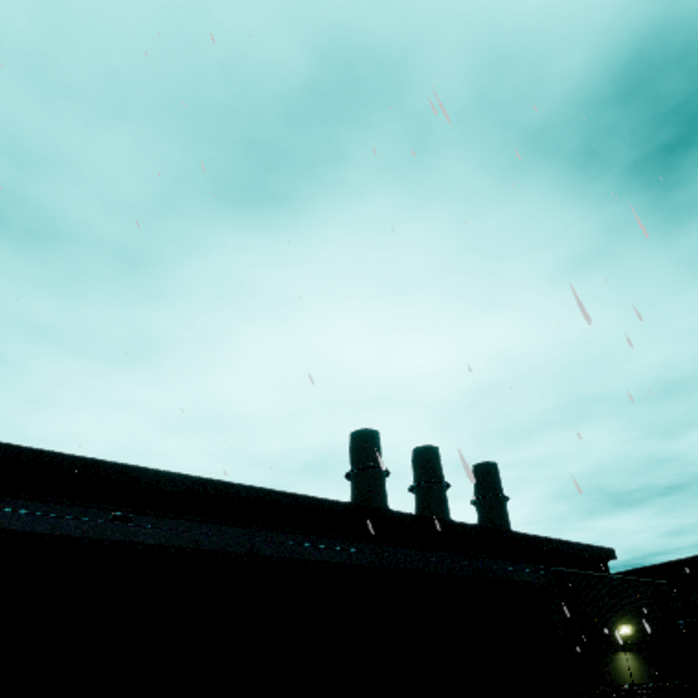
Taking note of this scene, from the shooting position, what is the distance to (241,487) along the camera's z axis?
23052mm

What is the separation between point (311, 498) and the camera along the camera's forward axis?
2486 cm

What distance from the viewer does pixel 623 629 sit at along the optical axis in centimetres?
2172

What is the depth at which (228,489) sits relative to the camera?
22.7 metres

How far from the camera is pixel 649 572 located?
45.4 metres
